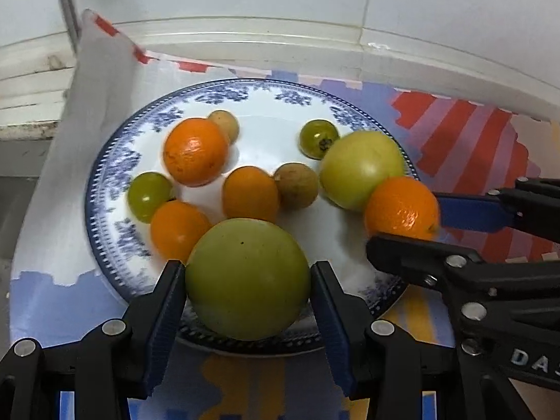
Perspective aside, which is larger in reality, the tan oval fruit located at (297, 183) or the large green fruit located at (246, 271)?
the large green fruit
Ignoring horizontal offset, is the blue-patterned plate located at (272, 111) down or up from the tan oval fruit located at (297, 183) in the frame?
up
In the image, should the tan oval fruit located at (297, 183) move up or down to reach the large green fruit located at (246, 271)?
down
